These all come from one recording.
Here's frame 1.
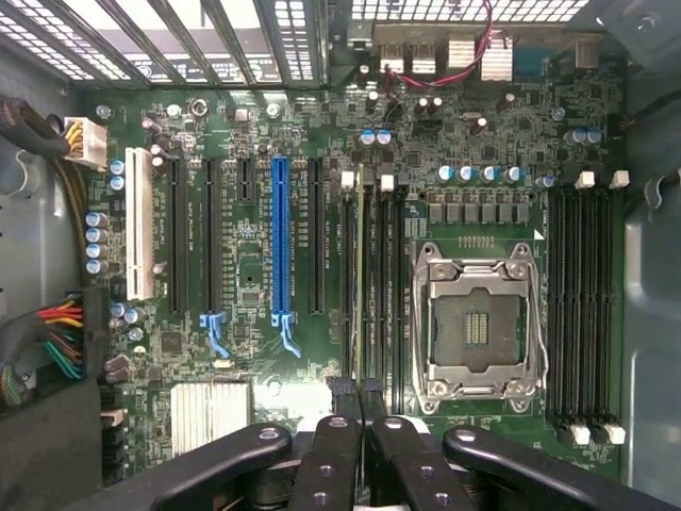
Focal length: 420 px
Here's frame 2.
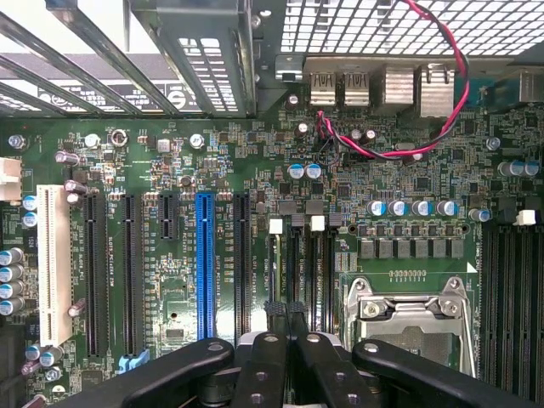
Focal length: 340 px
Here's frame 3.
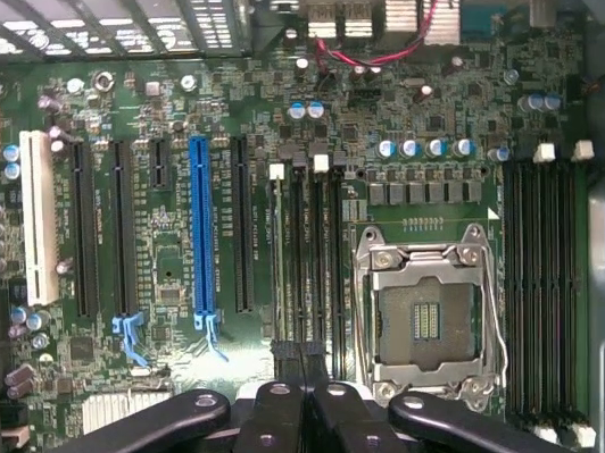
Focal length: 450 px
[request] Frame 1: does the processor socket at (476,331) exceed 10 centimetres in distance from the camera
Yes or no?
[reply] yes
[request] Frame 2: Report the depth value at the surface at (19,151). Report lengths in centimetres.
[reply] Looks like 18.6 centimetres.
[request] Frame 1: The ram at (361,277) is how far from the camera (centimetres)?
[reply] Roughly 24.7 centimetres from the viewpoint.
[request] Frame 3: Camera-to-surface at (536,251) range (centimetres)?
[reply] It's about 24.4 centimetres away.
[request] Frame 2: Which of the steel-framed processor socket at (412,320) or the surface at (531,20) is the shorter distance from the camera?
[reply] The closer one is the surface at (531,20).
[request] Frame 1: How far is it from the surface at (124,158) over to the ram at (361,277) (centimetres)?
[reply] The distance is about 15.7 centimetres.
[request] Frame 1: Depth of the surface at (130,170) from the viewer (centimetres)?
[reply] Close to 23.3 centimetres.
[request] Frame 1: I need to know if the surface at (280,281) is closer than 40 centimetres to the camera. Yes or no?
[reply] yes
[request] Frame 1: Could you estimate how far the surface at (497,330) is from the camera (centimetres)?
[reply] 25.0 centimetres or so.
